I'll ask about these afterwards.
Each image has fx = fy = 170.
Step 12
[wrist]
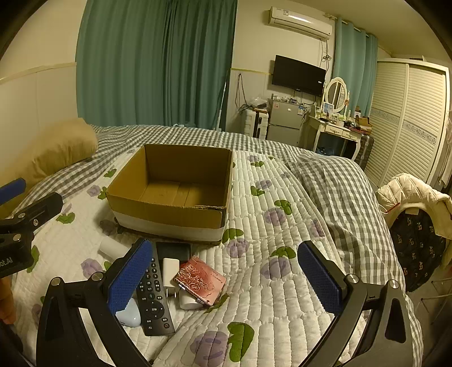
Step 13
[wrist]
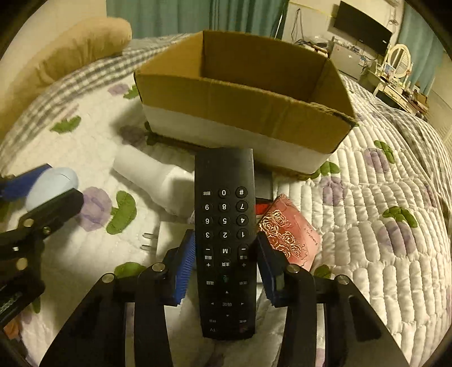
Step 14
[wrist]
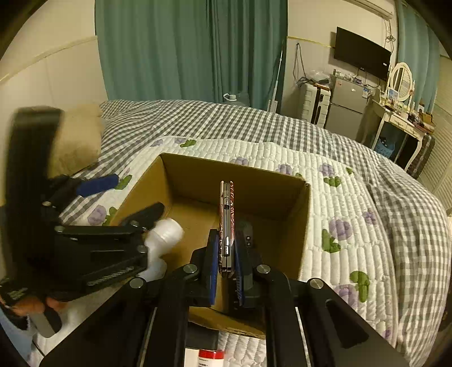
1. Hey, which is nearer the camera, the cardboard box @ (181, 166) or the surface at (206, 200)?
The cardboard box @ (181, 166).
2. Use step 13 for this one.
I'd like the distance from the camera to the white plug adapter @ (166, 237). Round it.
14 cm.
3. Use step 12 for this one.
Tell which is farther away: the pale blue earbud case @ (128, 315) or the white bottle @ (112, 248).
The white bottle.
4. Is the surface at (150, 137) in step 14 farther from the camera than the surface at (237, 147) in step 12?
No.
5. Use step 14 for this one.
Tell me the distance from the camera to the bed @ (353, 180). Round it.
32 cm.
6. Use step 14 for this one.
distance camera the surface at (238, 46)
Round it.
163 cm.
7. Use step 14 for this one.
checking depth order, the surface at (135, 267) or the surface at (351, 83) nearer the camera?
The surface at (135, 267).
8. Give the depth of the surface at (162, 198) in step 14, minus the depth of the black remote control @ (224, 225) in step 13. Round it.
17 cm.
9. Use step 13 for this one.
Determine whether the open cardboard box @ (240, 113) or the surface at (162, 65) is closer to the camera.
The open cardboard box @ (240, 113).
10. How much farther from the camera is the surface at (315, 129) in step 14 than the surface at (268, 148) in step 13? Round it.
29 cm.
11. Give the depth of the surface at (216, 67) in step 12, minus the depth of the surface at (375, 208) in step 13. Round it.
180 cm.
